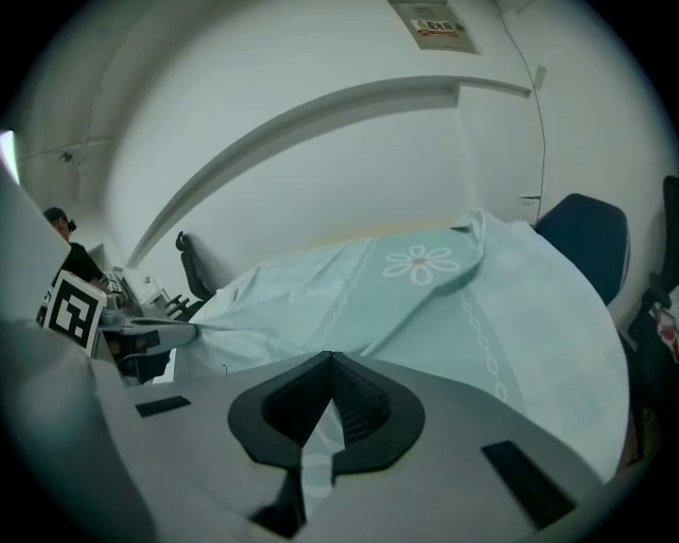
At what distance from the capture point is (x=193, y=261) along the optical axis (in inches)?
47.01

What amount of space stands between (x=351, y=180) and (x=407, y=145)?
1.344ft

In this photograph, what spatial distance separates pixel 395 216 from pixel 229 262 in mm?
1441

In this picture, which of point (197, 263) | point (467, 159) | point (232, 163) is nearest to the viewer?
point (467, 159)

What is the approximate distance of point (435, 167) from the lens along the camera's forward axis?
2.622ft

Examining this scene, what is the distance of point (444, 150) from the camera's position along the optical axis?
0.738m

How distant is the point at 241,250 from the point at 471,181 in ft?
5.937

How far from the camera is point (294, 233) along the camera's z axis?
1.122 meters

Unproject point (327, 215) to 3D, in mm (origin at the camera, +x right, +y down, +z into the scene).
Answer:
(-70, -369, 1037)

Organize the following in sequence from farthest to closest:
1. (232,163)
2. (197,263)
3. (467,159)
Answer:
(197,263), (232,163), (467,159)

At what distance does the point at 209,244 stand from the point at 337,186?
1266 millimetres

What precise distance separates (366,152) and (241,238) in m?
1.119

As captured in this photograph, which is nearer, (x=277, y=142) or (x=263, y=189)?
(x=277, y=142)

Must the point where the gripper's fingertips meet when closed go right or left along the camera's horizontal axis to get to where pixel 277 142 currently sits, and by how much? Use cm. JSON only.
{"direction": "left", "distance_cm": 38.0}

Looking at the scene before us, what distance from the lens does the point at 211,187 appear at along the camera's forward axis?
0.993 metres

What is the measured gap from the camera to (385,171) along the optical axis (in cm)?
86.1

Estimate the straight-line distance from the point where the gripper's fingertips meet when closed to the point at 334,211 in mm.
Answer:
1014

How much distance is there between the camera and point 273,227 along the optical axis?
111.6 centimetres

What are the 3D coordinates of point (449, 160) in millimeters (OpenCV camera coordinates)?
(698, -690, 762)

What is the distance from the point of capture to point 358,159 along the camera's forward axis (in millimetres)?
848

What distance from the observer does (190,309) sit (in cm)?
110.9

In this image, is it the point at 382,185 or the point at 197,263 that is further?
the point at 197,263

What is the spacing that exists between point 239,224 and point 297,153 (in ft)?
2.293

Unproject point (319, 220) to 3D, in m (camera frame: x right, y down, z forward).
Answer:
(-0.121, -0.346, 1.055)

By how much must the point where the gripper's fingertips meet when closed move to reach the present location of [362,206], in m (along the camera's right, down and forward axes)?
(0.166, -0.470, 0.876)
